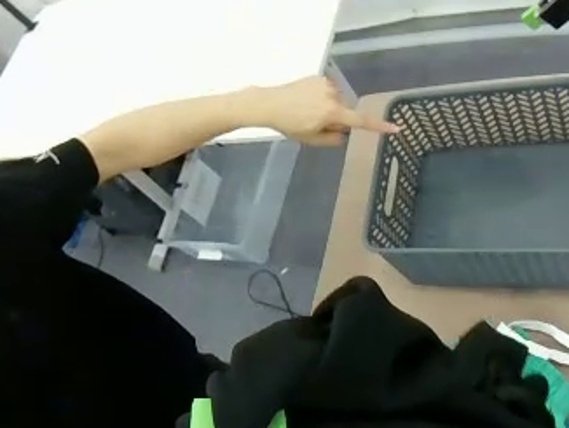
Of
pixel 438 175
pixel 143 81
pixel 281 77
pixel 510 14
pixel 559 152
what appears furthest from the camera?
pixel 510 14

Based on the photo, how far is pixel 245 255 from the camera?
6.783ft

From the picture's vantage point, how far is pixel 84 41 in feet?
5.282

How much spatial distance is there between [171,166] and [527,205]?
184.5cm

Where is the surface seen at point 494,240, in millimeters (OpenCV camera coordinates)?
(271, 32, 786)

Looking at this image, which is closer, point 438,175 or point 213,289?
point 438,175

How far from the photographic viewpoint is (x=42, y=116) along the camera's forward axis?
1.540 meters

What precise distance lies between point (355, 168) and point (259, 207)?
1.166 metres

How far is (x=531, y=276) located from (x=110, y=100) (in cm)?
103.1

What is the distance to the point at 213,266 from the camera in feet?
7.255

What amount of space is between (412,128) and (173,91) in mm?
614

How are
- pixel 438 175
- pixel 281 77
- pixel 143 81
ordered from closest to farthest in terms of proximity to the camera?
pixel 438 175 < pixel 281 77 < pixel 143 81

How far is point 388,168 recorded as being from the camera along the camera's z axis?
31.45 inches

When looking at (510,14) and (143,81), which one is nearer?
(143,81)

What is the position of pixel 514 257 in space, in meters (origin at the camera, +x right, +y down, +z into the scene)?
(0.250, 0.045, 0.660)

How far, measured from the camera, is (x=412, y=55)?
87.68 inches

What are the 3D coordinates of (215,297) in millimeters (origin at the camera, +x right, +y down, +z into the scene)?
(-232, 285, 2142)

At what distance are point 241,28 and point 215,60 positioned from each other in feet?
0.284

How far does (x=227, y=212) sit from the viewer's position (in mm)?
2280

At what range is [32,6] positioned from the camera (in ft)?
8.776

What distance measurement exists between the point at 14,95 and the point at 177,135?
3.918ft

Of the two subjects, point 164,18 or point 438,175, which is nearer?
point 438,175

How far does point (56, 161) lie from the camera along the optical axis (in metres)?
0.688
